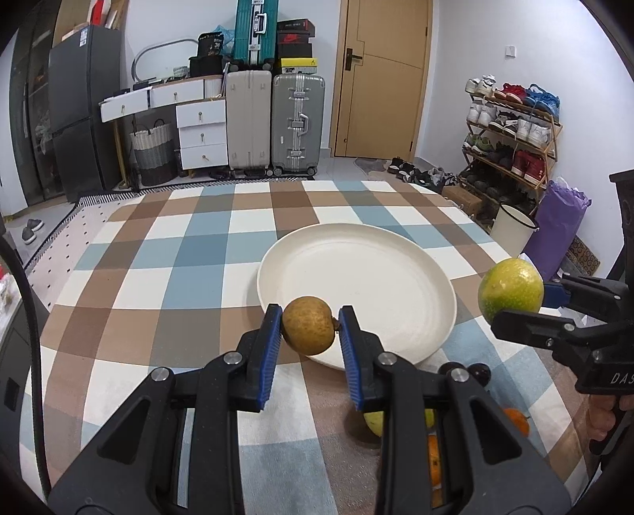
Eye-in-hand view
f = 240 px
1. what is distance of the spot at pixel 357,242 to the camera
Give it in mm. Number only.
358
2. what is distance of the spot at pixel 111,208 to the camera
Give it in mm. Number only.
1475
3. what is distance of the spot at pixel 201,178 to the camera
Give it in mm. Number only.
1921
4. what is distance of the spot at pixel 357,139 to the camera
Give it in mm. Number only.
2497
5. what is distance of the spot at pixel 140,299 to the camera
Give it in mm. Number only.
245
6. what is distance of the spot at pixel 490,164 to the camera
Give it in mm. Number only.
1386
